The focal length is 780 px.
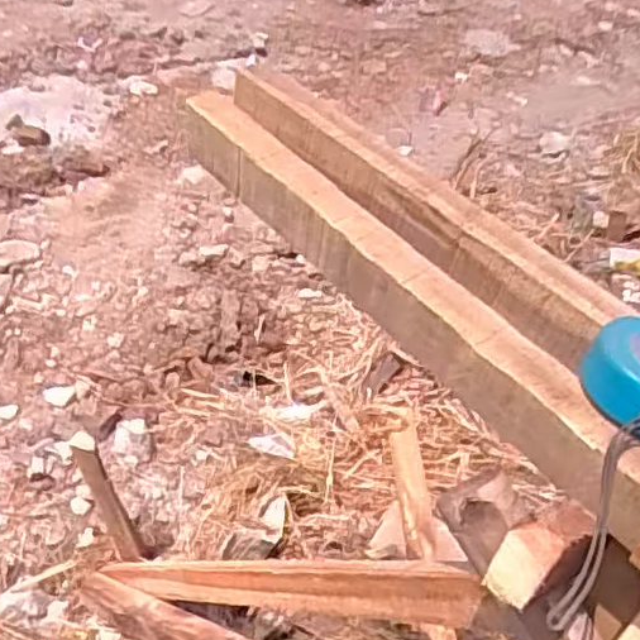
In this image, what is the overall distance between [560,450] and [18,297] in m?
1.816

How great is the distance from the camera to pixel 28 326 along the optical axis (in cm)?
197.4

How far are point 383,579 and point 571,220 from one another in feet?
7.472

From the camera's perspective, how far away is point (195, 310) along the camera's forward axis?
2.060m

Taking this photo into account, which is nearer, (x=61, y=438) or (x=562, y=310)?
(x=562, y=310)

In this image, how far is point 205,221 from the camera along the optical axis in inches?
95.80

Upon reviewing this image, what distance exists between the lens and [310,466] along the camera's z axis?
5.131 feet

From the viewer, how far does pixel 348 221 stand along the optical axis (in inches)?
22.49

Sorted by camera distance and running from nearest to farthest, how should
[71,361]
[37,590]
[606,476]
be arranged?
[606,476] → [37,590] → [71,361]

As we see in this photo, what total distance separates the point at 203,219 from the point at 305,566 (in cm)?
165.6

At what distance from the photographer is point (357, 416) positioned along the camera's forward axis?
170.5 centimetres

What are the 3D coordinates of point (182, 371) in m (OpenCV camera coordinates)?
(-0.336, 0.126, 1.888)

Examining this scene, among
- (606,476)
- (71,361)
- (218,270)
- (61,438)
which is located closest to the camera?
(606,476)

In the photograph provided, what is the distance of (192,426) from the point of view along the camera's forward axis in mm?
1792

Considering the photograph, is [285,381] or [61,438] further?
[285,381]

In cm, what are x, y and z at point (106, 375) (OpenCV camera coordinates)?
(-51.1, 13.2, 184.4)

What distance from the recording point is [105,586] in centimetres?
145.6

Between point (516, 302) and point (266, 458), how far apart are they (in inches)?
42.81

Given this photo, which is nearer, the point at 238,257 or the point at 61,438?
the point at 61,438

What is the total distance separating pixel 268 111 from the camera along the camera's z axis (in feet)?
2.388

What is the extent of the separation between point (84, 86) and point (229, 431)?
1577 mm

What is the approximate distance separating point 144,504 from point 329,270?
1.205m

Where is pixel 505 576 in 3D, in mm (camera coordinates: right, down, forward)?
(106, 147, 445)
